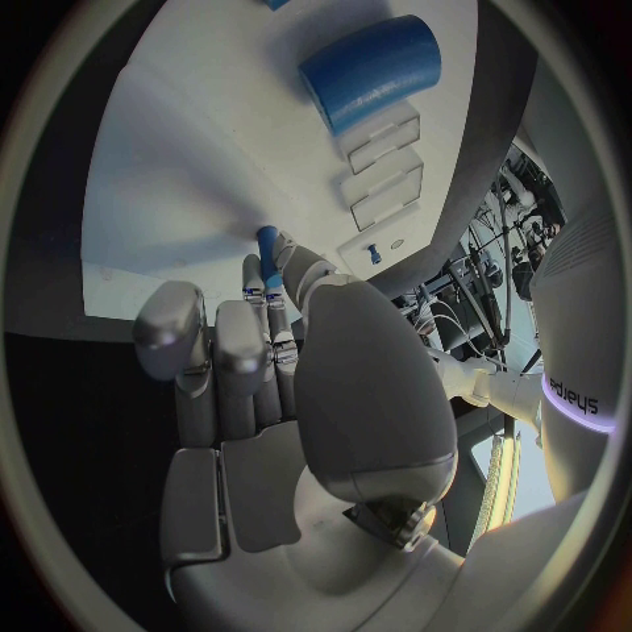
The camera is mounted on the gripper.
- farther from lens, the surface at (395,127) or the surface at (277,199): surface at (277,199)
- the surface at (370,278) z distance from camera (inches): 14.2
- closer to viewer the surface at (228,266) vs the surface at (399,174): surface at (399,174)
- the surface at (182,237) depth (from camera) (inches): 4.4
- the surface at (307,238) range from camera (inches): 7.0
